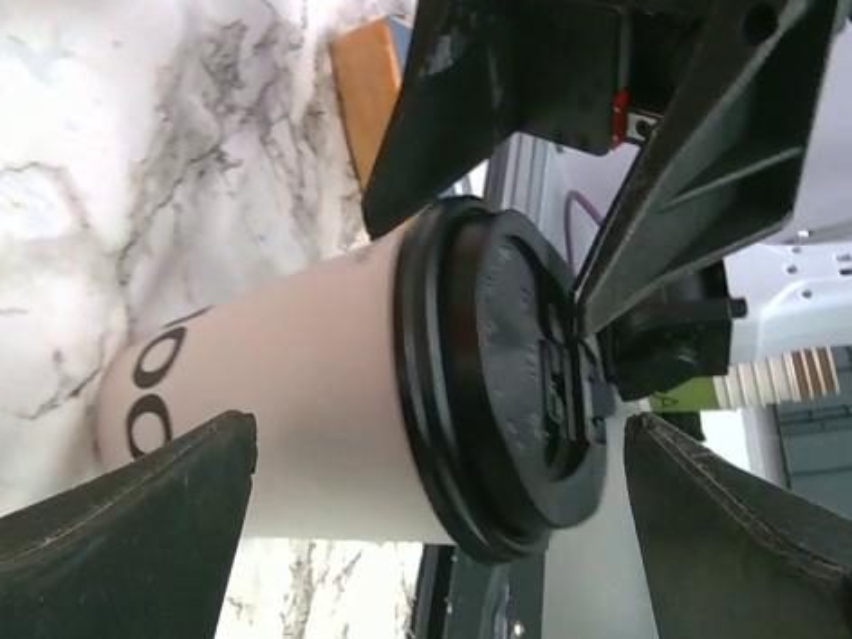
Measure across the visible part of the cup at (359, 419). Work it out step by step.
Physical size ≈ 7.0 cm
Edges: (294, 274), (415, 541)
Apparent size = √((415 - 294)² + (541 - 274)²) = 293 px
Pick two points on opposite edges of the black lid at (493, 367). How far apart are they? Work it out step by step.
Physical size ≈ 7.7 cm
Edges: (436, 204), (550, 531)
Apparent size = √((550 - 436)² + (531 - 204)²) = 346 px
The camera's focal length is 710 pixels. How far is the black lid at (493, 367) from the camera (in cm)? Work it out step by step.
Depth = focal length · physical size / apparent size = 710 · 7.7 / 346 = 15.8 cm
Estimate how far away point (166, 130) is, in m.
0.236
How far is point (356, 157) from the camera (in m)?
0.346
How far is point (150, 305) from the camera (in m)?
0.216
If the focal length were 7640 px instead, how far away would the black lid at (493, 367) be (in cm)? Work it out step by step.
Depth = focal length · physical size / apparent size = 7640 · 7.7 / 346 = 170.0 cm
